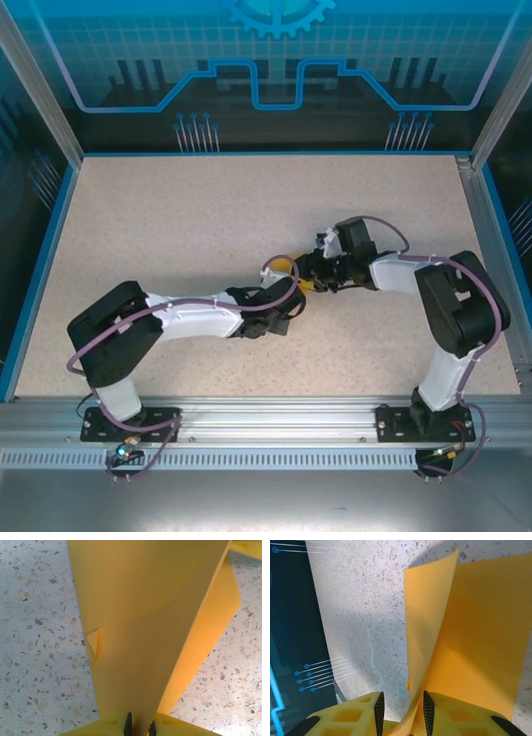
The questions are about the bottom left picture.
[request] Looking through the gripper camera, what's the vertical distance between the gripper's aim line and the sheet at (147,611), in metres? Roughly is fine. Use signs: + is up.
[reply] +0.05
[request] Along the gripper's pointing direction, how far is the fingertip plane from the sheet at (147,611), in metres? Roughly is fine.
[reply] 0.04
